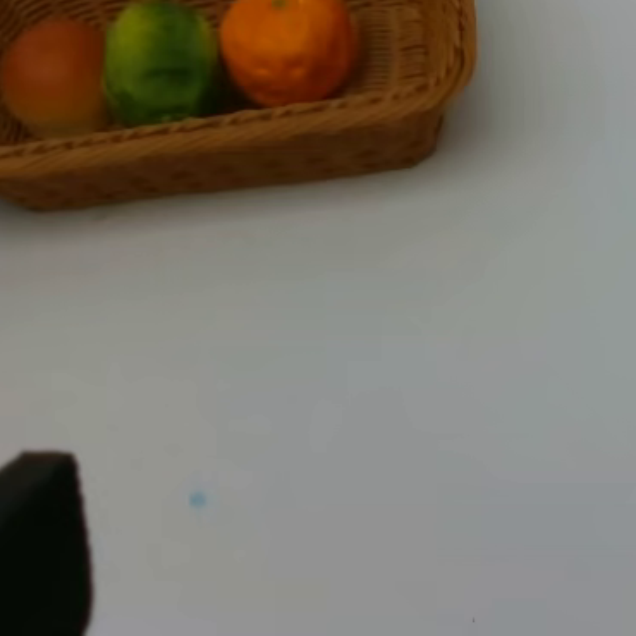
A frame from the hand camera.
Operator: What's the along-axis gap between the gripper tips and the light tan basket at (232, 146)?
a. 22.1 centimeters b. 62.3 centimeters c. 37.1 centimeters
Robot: c. 37.1 centimeters
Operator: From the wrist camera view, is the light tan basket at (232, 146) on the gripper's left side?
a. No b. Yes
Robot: b. Yes
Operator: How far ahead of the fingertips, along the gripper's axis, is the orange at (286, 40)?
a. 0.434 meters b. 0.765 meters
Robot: a. 0.434 meters
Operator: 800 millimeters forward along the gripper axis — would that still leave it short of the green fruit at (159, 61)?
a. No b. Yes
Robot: a. No
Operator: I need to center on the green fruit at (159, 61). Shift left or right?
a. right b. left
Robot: b. left
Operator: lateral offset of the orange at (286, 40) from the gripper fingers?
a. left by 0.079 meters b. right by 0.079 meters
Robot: a. left by 0.079 meters
